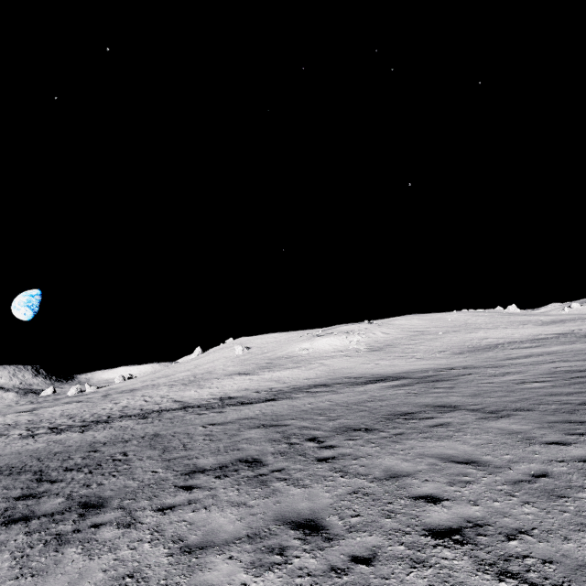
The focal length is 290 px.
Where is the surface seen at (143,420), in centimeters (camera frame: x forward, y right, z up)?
(2055, -1050, -896)

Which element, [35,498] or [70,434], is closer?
[35,498]

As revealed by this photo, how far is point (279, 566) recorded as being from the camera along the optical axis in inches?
170

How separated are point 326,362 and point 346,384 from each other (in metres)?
17.0

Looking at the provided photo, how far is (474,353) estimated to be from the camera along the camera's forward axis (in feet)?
102

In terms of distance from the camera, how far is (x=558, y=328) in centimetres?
3988

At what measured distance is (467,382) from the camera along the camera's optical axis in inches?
660

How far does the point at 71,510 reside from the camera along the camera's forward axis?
735 cm

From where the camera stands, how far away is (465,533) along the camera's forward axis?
14.5 feet

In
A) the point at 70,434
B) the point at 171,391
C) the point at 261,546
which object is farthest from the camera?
the point at 171,391

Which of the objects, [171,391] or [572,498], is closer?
[572,498]

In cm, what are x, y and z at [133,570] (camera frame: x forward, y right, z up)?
(470, -256, -445)

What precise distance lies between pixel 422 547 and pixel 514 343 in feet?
123

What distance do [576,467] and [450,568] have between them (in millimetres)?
4120

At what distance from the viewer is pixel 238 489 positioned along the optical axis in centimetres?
713

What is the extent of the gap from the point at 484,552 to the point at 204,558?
417 centimetres

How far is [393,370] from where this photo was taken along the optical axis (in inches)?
1112

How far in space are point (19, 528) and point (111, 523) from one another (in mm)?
2429

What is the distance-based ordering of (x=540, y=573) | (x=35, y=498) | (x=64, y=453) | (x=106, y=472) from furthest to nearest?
(x=64, y=453) > (x=106, y=472) > (x=35, y=498) > (x=540, y=573)

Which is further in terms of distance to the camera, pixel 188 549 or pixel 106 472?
pixel 106 472

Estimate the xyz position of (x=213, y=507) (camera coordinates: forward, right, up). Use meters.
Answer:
(6.39, -1.73, -4.68)

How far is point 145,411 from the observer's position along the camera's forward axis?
83.6 ft

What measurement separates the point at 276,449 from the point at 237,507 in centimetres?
368
